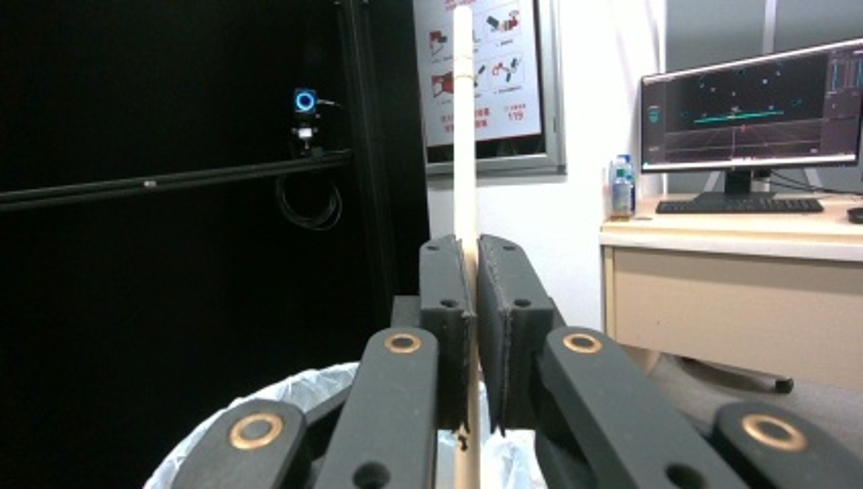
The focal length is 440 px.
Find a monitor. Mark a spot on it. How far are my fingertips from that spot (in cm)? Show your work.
Where the fingertips would meet: pixel (465, 278), depth ≈ 11.2 cm
Monitor: pixel (745, 104), depth ≈ 140.3 cm
Forward = object depth - fingertip depth = 140.3 - 11.2 = 129.1 cm
Right of the fingertips ≈ 100.5 cm
Down from the fingertips ≈ -45.9 cm
Straight-line distance = sqrt(forward^2 + right^2 + down^2) = sqrt(129.1^2 + 100.5^2 + (-45.9)^2) = 169.9 cm
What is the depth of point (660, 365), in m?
1.852
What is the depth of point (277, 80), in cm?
139.6
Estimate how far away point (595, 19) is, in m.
1.282
